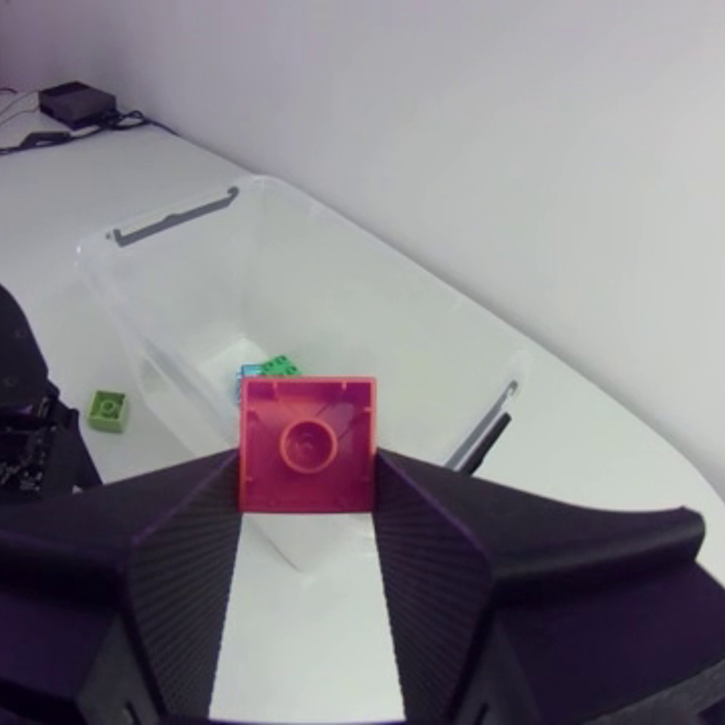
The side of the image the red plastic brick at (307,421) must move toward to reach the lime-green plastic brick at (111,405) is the left.
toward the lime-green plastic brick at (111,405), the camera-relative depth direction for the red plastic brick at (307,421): farther
